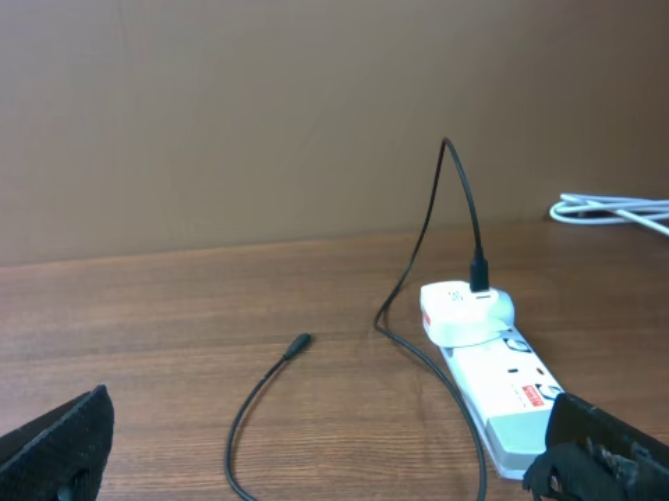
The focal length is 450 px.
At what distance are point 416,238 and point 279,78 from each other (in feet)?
0.867

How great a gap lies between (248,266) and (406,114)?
27.4cm

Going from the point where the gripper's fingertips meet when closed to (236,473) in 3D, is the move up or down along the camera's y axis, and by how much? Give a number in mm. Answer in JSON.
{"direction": "down", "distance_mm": 113}

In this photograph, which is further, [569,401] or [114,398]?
[114,398]

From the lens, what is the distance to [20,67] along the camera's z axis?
0.529m

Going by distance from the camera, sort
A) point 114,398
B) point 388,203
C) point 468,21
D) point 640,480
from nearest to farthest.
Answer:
1. point 640,480
2. point 114,398
3. point 468,21
4. point 388,203

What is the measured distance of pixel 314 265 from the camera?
55.6cm

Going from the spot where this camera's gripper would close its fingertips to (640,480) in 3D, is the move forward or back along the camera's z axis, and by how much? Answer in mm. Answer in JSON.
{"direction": "back", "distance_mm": 27}

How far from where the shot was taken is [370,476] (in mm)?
285

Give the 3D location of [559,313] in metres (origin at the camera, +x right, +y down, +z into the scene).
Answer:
(0.210, 0.059, 0.421)

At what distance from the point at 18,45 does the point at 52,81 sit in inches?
1.94

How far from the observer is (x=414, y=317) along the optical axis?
436 millimetres

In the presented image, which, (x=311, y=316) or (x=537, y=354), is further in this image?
(x=311, y=316)

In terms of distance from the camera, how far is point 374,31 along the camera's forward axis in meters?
0.523

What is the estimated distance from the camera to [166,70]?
0.534 m

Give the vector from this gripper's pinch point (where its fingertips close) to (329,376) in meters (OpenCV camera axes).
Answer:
(-0.003, 0.069, 0.278)

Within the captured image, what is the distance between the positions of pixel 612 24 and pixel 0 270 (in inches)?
33.48

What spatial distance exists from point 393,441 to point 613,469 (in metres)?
0.253

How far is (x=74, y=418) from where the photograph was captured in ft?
0.264

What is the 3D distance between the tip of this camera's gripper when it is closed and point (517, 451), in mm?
220

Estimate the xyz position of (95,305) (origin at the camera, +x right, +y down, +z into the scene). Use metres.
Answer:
(-0.274, 0.063, 0.514)

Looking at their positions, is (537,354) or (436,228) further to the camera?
(436,228)

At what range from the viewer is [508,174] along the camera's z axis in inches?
23.74

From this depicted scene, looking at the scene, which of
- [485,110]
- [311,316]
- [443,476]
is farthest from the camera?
[485,110]

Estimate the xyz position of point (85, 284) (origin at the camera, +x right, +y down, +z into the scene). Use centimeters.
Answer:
(-31.3, 4.3, 56.3)

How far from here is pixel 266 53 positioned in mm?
530

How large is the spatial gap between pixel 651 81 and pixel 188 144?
582 mm
